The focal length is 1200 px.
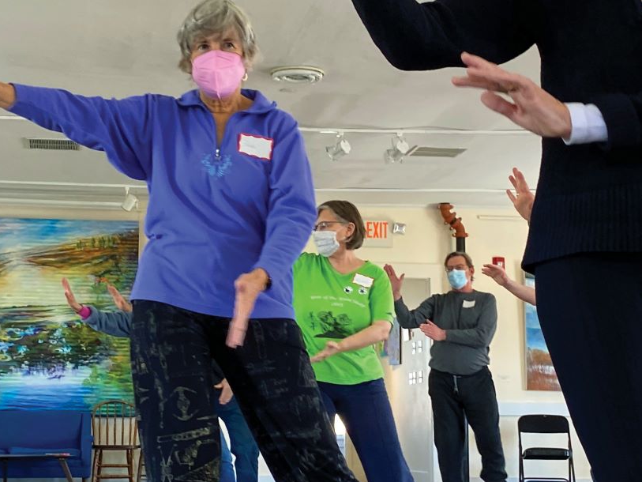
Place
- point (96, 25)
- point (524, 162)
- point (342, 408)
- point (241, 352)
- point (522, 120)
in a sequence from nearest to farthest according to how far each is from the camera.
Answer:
point (522, 120)
point (241, 352)
point (342, 408)
point (96, 25)
point (524, 162)

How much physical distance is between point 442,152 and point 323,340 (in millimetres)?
6268

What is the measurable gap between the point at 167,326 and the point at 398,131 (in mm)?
7368

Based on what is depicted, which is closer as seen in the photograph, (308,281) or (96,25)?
(308,281)

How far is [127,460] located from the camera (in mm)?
11393

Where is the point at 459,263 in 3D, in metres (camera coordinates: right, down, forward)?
(0.91, 0.15, 8.03)

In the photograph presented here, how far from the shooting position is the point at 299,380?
102 inches

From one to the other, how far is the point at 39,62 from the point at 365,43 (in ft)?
6.96

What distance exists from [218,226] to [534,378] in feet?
34.9

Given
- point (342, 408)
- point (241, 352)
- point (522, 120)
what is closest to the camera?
point (522, 120)

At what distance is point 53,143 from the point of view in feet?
32.3

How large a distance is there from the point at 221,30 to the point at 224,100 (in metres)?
0.16

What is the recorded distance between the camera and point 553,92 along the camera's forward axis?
1.65 meters

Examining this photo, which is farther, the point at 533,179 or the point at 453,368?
the point at 533,179

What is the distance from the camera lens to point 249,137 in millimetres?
2707

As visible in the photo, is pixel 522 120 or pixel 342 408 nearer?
pixel 522 120

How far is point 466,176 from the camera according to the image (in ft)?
38.2

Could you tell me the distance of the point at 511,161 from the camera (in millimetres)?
11028

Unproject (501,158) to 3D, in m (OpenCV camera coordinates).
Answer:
(1.60, -0.74, 10.86)

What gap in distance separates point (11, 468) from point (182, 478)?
9.26 metres

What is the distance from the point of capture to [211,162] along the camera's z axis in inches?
105

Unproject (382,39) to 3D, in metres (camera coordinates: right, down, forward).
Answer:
(0.08, -0.27, 1.59)

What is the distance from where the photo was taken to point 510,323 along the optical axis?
42.6ft
